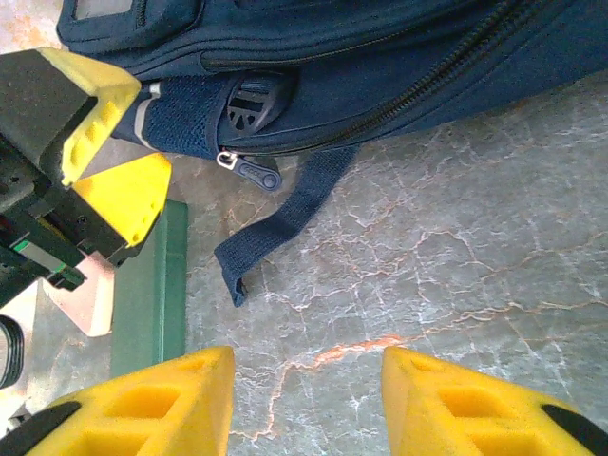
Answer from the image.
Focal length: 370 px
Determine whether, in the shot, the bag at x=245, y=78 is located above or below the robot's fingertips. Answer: above
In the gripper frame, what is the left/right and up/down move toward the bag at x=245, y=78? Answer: left 1.3 in; up 2.2 in
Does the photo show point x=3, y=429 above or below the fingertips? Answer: below
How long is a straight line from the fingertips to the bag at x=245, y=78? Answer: 6.0 in
